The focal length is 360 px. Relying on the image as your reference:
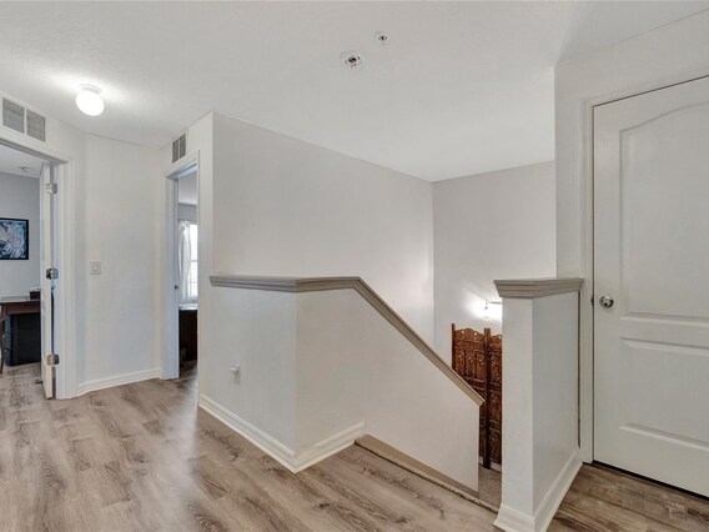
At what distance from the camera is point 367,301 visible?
232cm

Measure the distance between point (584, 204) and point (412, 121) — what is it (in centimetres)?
158

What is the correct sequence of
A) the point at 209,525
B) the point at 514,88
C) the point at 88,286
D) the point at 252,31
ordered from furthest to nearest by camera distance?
the point at 88,286 → the point at 514,88 → the point at 252,31 → the point at 209,525

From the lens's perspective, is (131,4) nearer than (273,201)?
Yes

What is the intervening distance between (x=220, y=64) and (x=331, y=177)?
1759 millimetres

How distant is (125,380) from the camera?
3.39 meters

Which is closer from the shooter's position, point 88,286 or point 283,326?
point 283,326

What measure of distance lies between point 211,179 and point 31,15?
4.18 feet

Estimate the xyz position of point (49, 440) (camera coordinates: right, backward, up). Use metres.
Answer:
(-1.89, -2.27, -1.08)

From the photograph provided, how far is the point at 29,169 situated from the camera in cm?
437

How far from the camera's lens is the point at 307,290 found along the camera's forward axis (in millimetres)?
1947

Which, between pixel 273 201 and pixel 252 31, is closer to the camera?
pixel 252 31

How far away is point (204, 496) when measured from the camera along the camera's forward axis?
171cm

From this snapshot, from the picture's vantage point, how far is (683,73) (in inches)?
66.1

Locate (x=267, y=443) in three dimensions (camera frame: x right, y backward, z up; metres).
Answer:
(-0.50, -2.10, -1.03)

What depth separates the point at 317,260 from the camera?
3.69m

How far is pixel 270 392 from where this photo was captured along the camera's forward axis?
2.11 meters

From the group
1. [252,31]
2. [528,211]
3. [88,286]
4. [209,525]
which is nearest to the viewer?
[209,525]

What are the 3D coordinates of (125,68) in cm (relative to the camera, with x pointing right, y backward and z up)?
(-137, -218, 118)

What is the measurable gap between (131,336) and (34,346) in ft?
5.47

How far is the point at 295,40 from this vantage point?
1.93 meters

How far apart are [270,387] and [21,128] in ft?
8.47

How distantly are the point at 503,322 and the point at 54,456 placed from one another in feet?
8.30
